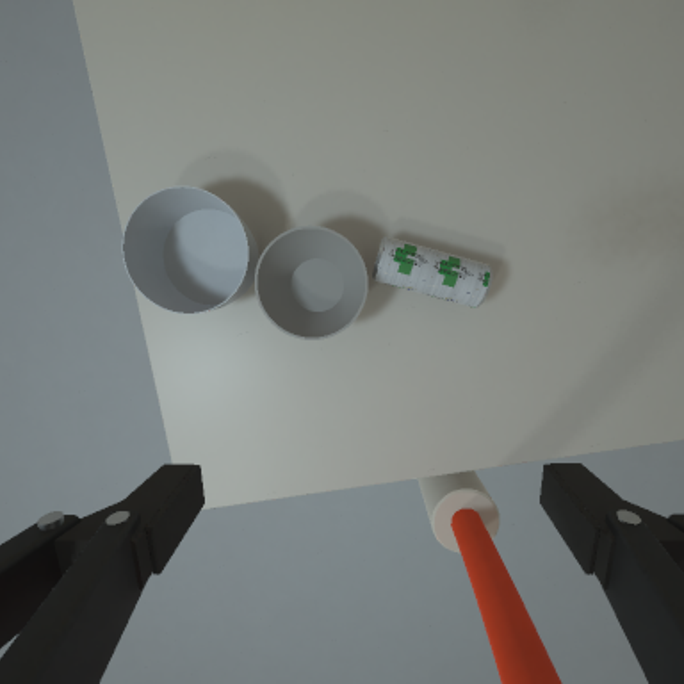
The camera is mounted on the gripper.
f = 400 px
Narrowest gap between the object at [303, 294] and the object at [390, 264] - 1.6 cm
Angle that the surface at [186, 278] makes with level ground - 0°
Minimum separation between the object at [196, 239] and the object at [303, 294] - 0.8 cm
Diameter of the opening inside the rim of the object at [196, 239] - 13.2 cm
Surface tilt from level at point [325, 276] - 0°
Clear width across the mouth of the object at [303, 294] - 11.8 cm
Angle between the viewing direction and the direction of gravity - 7°
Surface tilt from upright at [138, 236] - 4°
